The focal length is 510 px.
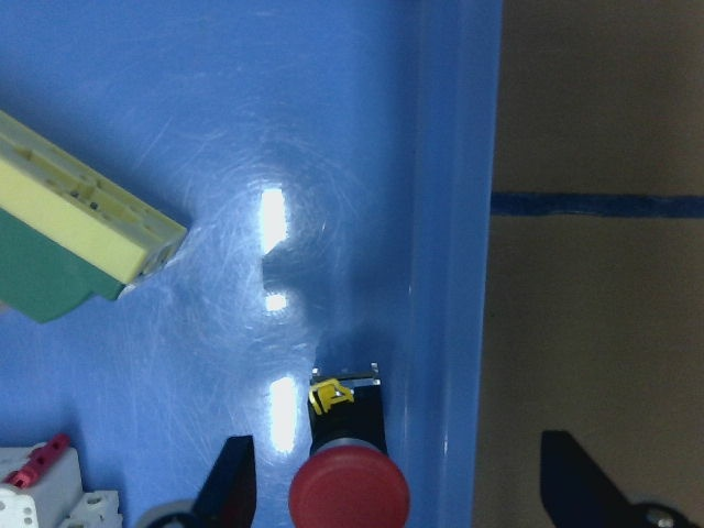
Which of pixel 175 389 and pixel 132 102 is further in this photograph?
pixel 175 389

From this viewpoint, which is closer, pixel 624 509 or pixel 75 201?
pixel 624 509

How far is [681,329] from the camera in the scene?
23.0cm

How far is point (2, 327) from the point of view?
223mm

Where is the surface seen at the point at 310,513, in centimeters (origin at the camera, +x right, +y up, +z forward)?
(-1.4, -7.7, 15.9)

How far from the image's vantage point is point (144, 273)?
0.188 meters

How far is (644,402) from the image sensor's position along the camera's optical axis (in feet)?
0.778

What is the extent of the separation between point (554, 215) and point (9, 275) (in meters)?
0.211

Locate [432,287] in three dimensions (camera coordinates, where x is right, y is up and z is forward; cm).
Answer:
(3.2, -0.9, 21.0)

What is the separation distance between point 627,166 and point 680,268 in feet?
0.173

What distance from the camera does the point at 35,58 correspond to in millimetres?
201

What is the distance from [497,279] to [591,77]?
3.57 inches

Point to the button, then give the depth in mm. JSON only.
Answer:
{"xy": [349, 490], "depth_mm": 158}

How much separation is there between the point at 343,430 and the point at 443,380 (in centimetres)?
4.8

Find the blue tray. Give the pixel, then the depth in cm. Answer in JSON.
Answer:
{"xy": [331, 109], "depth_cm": 20.7}

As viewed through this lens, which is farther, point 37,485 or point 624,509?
point 37,485

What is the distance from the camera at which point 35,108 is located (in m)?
0.205

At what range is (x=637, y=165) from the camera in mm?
215

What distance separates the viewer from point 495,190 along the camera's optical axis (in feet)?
0.707
